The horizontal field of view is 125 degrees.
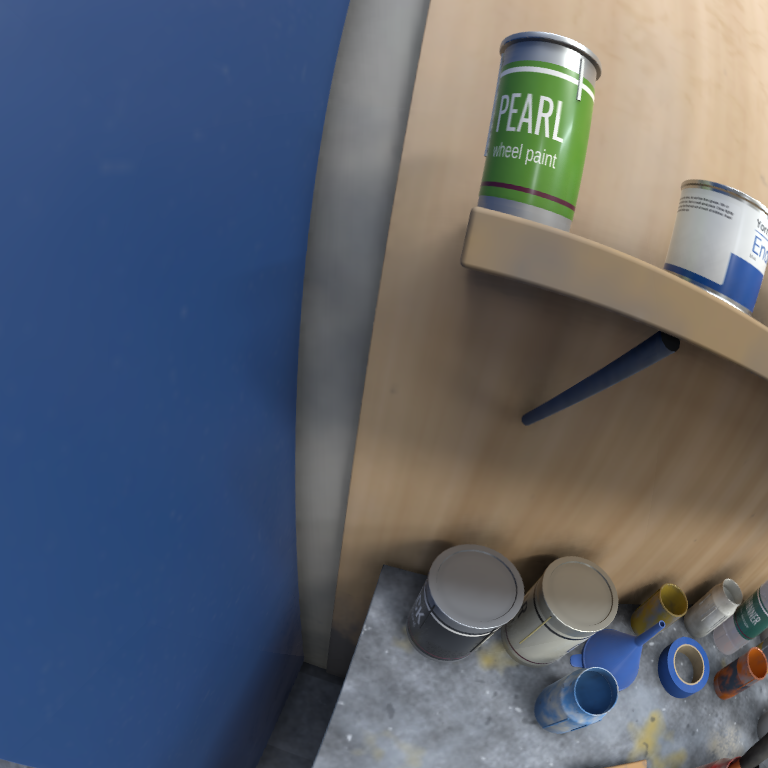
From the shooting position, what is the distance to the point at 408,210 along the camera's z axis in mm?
280

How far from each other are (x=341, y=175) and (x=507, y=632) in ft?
1.914

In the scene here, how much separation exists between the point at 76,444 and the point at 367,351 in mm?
280

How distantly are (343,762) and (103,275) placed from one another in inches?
19.08

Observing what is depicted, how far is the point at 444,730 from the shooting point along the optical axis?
27.0cm

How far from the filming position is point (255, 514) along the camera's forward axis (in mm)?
357

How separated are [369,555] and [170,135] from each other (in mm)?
545

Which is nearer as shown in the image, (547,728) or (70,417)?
(70,417)

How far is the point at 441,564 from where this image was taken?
36.2 cm

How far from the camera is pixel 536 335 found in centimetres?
30.0

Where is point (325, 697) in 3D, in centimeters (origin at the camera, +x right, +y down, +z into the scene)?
(-18.9, 101.5, 81.1)

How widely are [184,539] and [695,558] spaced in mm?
696

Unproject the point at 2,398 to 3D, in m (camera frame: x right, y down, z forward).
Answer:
(-0.148, 0.006, 0.078)

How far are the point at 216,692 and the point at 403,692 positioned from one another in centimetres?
24.5

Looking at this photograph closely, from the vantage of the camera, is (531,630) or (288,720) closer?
(531,630)

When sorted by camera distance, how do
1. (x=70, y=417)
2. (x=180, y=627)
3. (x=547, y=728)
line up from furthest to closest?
1. (x=547, y=728)
2. (x=180, y=627)
3. (x=70, y=417)

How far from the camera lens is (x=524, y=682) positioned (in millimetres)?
327

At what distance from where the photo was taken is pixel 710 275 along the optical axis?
5.25 inches

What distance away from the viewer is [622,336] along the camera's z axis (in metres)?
0.277

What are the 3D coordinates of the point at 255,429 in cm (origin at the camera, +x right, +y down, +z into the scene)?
(-12.3, 4.3, 31.9)

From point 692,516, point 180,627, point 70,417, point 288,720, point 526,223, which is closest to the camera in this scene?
point 526,223

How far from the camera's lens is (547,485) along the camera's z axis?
36.7 centimetres
